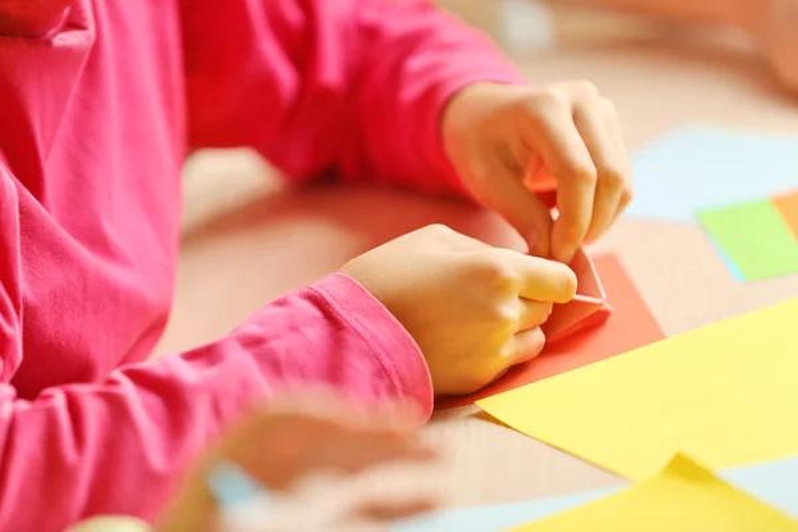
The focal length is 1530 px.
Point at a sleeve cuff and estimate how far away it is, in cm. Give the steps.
Pixel: (382, 338)
Edge pixels: (331, 275), (432, 406)
Size in the image = sqrt((432 - 331)^2 + (406 - 275)^2) = 165 px
Actual size: about 7.3 cm
Distance = focal length * actual size / size in the image = 1530 * 7.3 / 165 = 67.7 cm
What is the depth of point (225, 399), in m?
0.65
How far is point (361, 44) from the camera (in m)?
0.98
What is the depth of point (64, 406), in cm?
65.3
